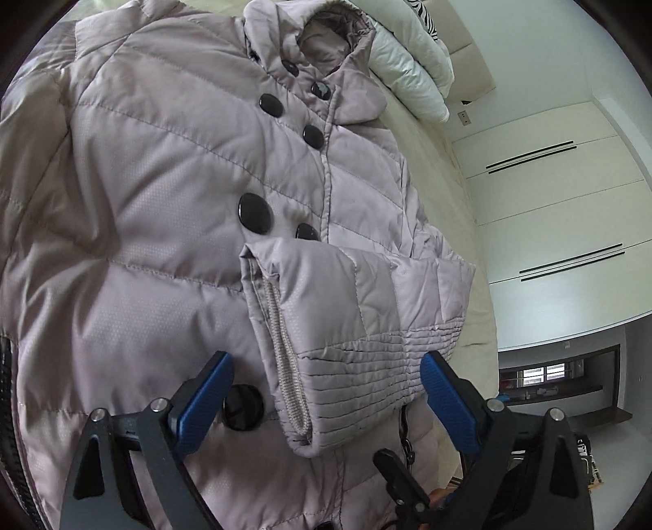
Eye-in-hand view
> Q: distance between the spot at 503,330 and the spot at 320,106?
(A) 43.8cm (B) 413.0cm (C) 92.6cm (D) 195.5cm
(D) 195.5cm
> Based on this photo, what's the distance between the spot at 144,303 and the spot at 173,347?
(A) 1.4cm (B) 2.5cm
(B) 2.5cm
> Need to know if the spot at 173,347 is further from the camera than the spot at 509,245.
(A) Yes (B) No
(B) No
